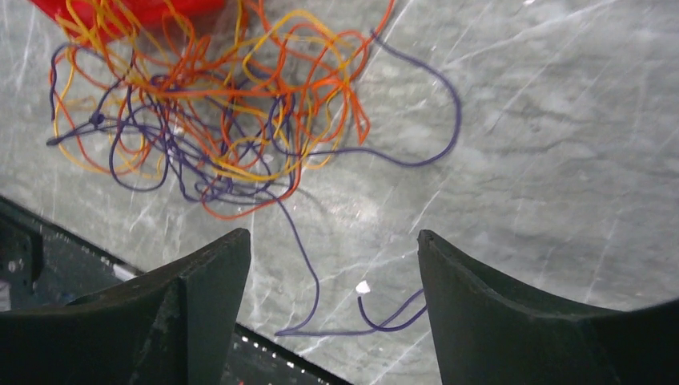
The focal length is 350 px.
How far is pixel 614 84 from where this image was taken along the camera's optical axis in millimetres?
159

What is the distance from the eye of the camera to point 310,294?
24.1cm

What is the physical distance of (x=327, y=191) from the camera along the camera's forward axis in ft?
0.732

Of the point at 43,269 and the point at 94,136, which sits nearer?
the point at 94,136

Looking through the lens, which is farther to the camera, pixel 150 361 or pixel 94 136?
pixel 94 136

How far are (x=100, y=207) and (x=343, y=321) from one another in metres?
0.243

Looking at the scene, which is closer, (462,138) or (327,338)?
(462,138)

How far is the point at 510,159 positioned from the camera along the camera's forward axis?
7.11 inches

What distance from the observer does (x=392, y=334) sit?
223mm

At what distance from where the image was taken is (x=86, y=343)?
0.181ft

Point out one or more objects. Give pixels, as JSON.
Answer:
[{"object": "single purple strand", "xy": [316, 277]}]

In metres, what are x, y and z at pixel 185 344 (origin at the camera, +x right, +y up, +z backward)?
(-0.041, -0.039, -0.089)

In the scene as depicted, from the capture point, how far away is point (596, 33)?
0.159 meters

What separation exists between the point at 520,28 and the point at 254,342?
271 mm

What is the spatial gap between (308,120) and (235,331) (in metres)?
0.178

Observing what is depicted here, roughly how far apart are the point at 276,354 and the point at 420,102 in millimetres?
209

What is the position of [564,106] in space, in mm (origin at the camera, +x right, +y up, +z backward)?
(107, 41, -168)

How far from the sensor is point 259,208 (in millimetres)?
245
